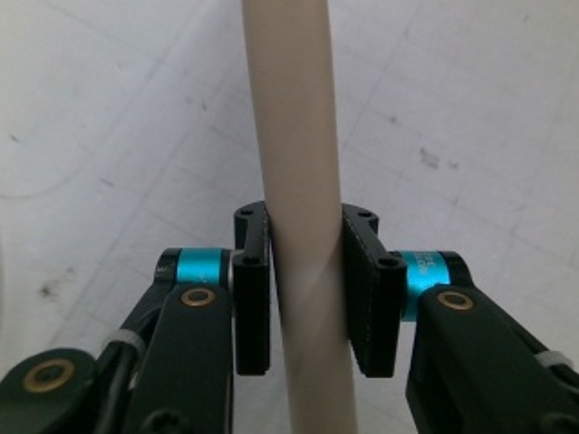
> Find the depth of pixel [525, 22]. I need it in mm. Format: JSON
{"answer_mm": 178}
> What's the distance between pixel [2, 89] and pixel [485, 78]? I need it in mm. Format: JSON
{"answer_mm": 193}
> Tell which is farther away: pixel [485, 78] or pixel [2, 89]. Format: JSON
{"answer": "pixel [485, 78]"}
